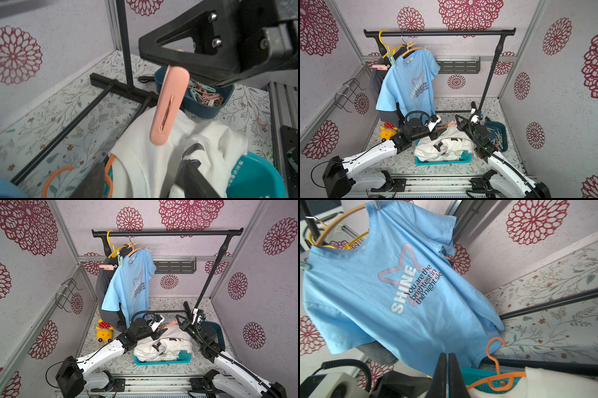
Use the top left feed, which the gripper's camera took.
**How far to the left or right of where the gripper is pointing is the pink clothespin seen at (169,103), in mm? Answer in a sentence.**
The side offset from the fingertips to the pink clothespin seen at (169,103) works out to 17 millimetres right.

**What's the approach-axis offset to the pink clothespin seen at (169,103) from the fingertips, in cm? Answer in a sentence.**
The gripper's remaining advance to be level with the pink clothespin seen at (169,103) is 3.3 centimetres.

